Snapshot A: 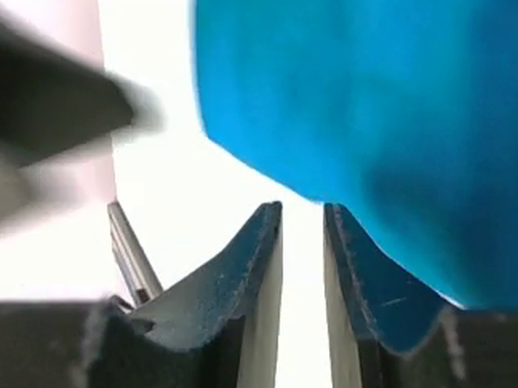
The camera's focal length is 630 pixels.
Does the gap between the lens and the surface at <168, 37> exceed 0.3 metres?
Yes
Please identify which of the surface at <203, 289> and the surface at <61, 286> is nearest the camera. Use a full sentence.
For the surface at <203, 289> versus the surface at <61, 286>, closer to the camera is the surface at <203, 289>.
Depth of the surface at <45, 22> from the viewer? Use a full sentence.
From the look of it, the surface at <45, 22> is 0.784 metres from the camera.
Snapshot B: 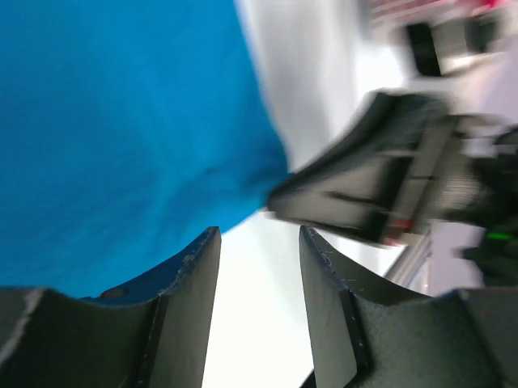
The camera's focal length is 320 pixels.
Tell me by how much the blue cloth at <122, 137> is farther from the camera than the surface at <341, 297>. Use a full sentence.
Subtracting the depth of the surface at <341, 297> from that of the blue cloth at <122, 137> gives 0.101 metres.
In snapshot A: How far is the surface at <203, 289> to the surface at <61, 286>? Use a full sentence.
The distance from the surface at <203, 289> to the surface at <61, 286> is 0.905 metres.
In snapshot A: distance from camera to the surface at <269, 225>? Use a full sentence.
The surface at <269, 225> sits 0.138 metres from the camera.
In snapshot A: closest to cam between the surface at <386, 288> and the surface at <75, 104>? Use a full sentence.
In the depth comparison of the surface at <386, 288> and the surface at <75, 104>, the closer one is the surface at <386, 288>.
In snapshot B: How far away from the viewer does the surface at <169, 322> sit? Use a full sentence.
From where the picture was taken, the surface at <169, 322> is about 0.069 metres away.
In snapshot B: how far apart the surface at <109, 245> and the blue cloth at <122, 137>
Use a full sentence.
The Euclidean distance from the surface at <109, 245> to the blue cloth at <122, 137> measures 0.061 metres.
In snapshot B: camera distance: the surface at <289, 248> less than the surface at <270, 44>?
No
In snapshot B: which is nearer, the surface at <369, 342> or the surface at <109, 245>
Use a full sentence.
Comparing the surface at <369, 342> with the surface at <109, 245>, the nearer to the camera is the surface at <369, 342>.
